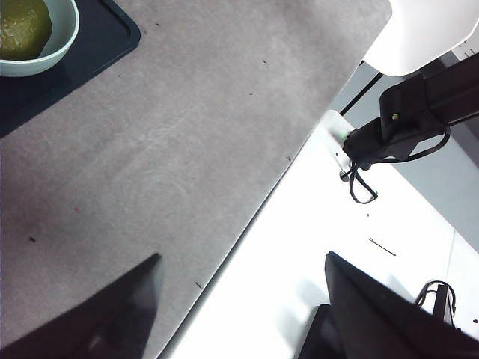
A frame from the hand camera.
A vertical line starts at the photo's centre and slides sideways. To cross the bowl seen at 47,57 before reaching a side edge, which way should it slide, right or left?

Left

From the camera's view, which side of the avocado seen at 25,22, right or left, is farther from the gripper?

Left

Between saying the bowl seen at 47,57 is on the photo's right and saying it is on the photo's left, which is accurate, the second or the first?

The second

